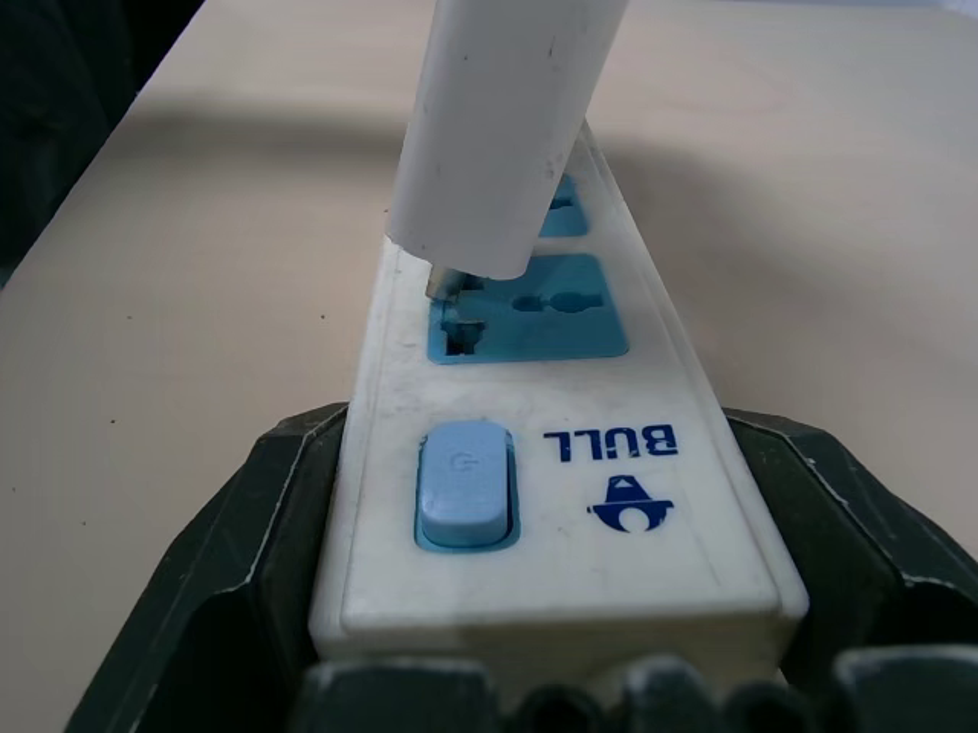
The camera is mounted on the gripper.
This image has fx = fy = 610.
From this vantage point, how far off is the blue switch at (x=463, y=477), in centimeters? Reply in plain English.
Seen from the camera, the blue switch at (x=463, y=477) lies at a depth of 7.3 cm.
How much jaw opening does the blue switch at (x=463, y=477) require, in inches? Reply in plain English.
The blue switch at (x=463, y=477) is approximately 0.4 in in width.
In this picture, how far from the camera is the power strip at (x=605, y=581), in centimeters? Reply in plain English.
The range from the camera to the power strip at (x=605, y=581) is 6.4 cm.
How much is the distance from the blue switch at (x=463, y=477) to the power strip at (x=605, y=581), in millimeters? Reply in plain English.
distance from the blue switch at (x=463, y=477) to the power strip at (x=605, y=581) is roughly 20 mm
